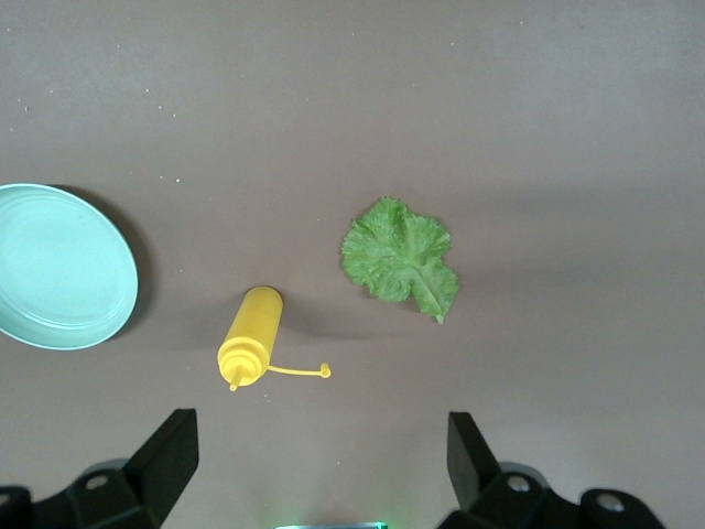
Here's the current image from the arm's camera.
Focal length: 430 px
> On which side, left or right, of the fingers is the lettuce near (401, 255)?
right
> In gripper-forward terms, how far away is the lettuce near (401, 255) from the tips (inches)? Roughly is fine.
13 inches in the pointing direction.
